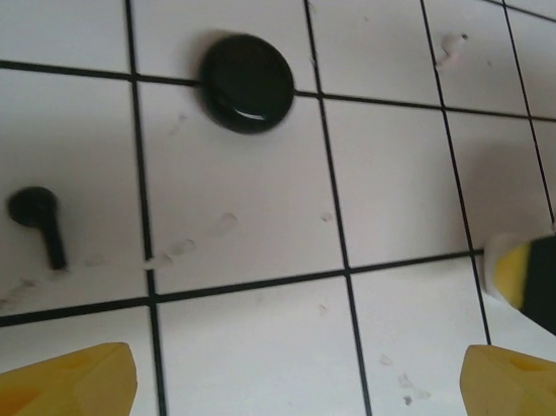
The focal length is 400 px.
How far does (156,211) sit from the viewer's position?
0.176 m

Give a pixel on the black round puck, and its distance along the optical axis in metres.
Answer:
[247, 82], 0.187 metres

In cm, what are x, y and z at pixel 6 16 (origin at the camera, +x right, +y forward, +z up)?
(-11.0, 16.7, 7.8)

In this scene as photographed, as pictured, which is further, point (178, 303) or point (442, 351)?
point (442, 351)

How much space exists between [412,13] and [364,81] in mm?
79

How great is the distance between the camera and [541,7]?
1.172 ft

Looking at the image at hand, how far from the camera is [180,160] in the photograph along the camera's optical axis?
0.609 ft

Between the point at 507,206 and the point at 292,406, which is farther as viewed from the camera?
the point at 507,206

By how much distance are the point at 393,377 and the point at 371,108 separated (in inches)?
6.11

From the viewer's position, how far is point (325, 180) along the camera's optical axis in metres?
0.217

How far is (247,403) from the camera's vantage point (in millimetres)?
175

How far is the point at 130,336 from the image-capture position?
0.531 feet

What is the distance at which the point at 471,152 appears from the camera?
275 mm

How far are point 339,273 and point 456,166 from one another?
0.122 m

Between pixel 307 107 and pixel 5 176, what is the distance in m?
0.145

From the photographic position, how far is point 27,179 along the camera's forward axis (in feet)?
0.519

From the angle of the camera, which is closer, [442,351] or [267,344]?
[267,344]

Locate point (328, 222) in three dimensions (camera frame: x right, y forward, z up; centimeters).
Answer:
(2.7, 21.3, -0.8)

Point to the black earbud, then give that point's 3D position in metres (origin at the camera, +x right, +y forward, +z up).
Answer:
[37,221], at (-0.089, 0.150, -0.005)

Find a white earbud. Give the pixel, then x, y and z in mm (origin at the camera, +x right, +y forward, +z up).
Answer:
[451,46], at (126, 287, 117)
